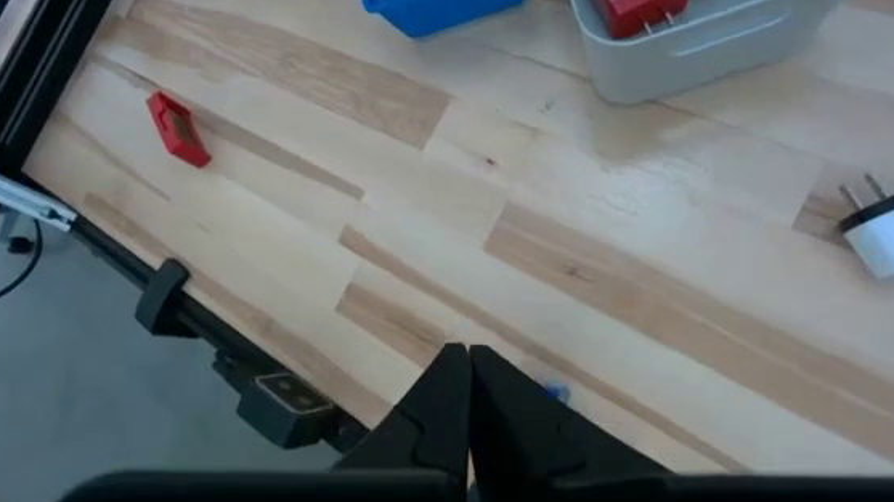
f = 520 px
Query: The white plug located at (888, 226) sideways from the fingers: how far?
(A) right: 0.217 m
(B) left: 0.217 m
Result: (A) right: 0.217 m
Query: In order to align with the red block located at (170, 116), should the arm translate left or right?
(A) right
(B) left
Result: (B) left
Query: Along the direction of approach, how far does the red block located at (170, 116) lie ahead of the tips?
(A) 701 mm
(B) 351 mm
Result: (B) 351 mm
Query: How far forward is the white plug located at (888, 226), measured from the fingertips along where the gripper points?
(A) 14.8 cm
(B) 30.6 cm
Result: (A) 14.8 cm
